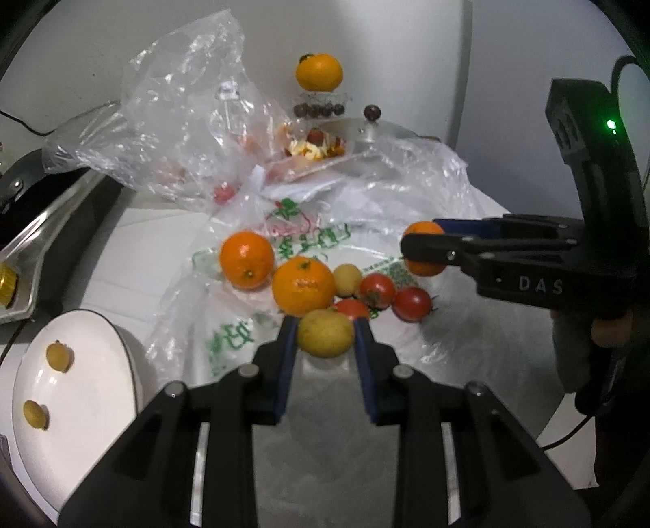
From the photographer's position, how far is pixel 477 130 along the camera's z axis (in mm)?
458

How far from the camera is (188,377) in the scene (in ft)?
0.44

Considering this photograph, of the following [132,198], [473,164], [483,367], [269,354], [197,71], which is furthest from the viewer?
[473,164]

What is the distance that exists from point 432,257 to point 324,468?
139 mm

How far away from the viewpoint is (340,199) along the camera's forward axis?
9.93 inches

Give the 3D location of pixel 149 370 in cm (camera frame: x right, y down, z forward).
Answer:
(-12.2, 7.6, 13.2)

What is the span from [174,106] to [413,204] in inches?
11.54

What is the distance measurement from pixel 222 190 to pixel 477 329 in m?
0.31

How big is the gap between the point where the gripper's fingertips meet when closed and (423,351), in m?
0.08

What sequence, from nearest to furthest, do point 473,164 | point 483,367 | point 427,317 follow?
point 483,367 → point 427,317 → point 473,164

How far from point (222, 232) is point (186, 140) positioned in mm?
137

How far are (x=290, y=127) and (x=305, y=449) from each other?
1.486 feet

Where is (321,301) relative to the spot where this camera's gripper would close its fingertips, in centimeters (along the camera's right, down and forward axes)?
(-0.1, -0.9, 3.4)

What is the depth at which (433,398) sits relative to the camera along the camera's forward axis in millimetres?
62

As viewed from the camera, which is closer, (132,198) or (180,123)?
(180,123)

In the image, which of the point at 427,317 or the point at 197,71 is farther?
the point at 197,71

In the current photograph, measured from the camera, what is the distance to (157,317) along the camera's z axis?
165 millimetres

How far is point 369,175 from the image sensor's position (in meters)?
0.23

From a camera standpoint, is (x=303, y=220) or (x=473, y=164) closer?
(x=303, y=220)

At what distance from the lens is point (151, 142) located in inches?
8.98

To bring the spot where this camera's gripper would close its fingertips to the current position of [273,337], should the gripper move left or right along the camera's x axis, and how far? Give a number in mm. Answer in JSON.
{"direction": "left", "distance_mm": 35}

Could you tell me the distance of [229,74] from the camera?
241 mm

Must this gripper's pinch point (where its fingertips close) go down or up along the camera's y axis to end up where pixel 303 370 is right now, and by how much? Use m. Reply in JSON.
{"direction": "down", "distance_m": 0.035}

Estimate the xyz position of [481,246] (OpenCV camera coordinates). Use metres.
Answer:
(0.077, -0.008, 0.104)

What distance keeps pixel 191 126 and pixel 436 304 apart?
0.32 meters

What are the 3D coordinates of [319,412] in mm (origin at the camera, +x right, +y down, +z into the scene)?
(-2, 90, 129)

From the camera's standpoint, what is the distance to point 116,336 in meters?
0.12
